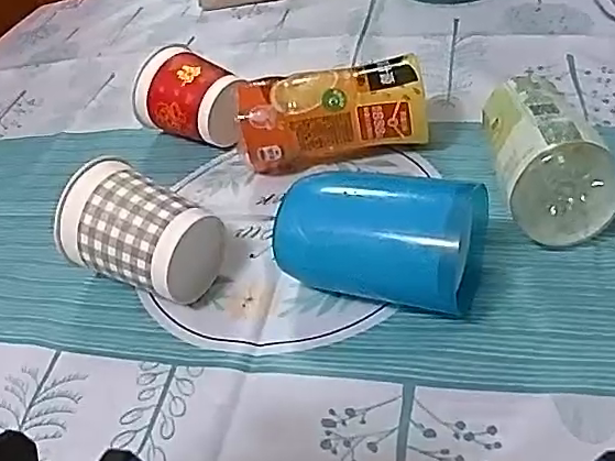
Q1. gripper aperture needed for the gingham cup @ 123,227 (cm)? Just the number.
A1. 5.8

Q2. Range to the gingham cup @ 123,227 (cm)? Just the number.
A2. 35.5

